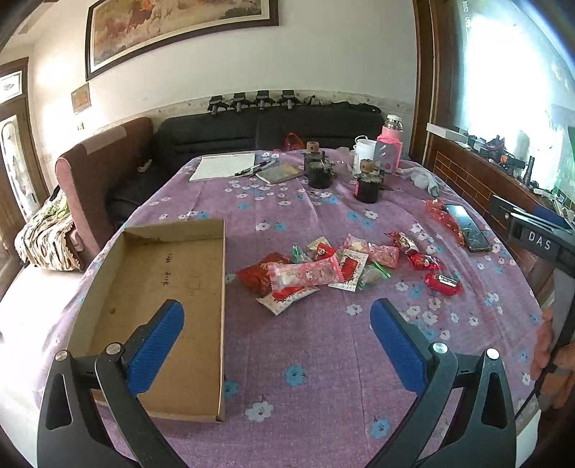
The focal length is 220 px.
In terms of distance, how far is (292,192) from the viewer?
0.52 metres

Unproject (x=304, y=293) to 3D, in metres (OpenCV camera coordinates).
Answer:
(0.036, 0.072, 0.273)

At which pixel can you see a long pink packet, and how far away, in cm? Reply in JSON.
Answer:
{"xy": [305, 274], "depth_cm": 27.8}

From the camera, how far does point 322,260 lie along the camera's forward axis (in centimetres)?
29.6

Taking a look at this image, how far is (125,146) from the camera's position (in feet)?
4.02

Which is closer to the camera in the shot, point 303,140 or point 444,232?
point 444,232

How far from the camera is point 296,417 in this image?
0.16m

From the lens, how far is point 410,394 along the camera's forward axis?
0.524ft

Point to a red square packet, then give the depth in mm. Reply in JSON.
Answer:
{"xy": [424, 262], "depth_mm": 298}

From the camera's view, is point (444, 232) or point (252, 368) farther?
point (444, 232)

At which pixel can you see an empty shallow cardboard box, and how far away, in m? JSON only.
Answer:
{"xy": [161, 288], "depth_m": 0.286}

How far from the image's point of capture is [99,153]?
0.98 m

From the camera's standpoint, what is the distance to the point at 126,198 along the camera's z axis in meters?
1.14

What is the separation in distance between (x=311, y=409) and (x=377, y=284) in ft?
0.64

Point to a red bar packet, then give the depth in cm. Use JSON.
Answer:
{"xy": [443, 282], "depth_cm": 26.2}

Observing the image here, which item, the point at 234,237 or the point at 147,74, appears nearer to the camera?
the point at 234,237

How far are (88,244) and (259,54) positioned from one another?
1.84 meters

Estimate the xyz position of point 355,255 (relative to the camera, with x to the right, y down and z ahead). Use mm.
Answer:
(119, 28, 321)

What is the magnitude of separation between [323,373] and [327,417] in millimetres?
52

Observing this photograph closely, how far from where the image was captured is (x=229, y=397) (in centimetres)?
17.6

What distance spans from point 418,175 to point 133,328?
0.72m
